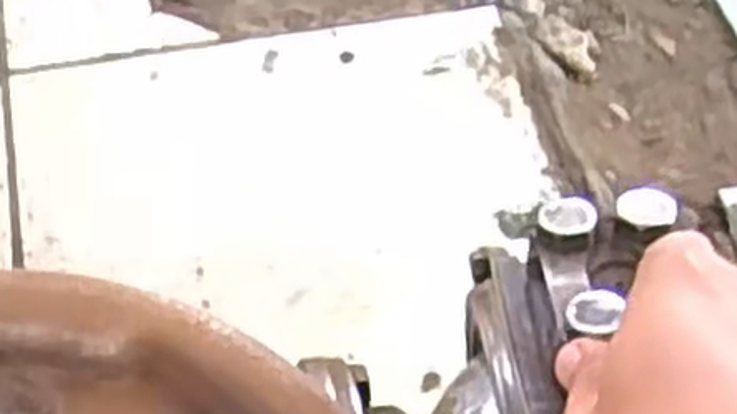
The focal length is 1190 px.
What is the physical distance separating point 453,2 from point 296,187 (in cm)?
21.3

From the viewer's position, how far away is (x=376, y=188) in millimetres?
880

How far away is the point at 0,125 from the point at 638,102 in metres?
0.48

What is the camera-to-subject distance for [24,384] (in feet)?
1.26

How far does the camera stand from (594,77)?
3.067 feet

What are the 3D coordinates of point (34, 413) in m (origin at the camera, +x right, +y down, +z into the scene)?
(-0.109, 0.068, 0.379)

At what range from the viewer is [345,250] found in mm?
853

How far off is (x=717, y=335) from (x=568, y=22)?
707 millimetres

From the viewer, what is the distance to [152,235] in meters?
0.84

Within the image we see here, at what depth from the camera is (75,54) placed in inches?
35.62

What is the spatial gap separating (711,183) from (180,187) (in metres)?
0.38

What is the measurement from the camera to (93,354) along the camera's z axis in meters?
0.38

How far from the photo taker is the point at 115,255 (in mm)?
825

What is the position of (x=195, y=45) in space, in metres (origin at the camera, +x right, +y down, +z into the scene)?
(-0.135, -0.127, 0.921)

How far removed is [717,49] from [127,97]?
17.72 inches

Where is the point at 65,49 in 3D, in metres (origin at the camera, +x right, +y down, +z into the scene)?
(-0.236, -0.124, 0.905)

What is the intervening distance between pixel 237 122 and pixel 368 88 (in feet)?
0.34

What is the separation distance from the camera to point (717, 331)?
281 millimetres
